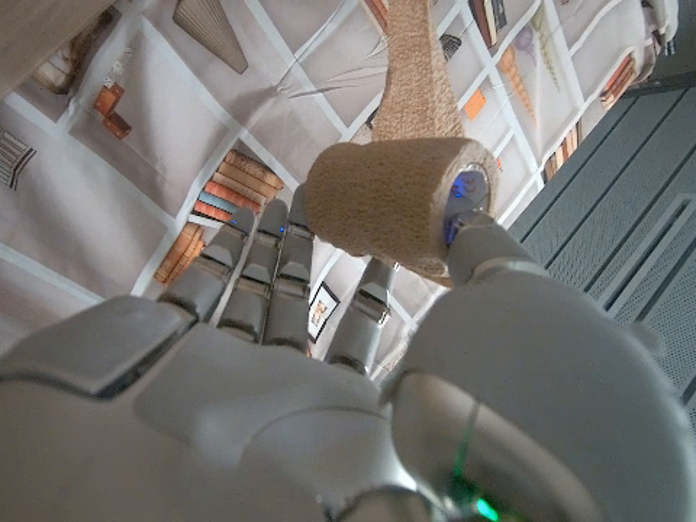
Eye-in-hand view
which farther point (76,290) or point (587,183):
Point (587,183).
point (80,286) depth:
0.48 metres.
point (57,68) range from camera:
0.42 metres.
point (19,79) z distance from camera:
0.38 metres.
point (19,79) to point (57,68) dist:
0.05 metres.
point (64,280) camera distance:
0.46 metres.
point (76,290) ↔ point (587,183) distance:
2.19 metres.
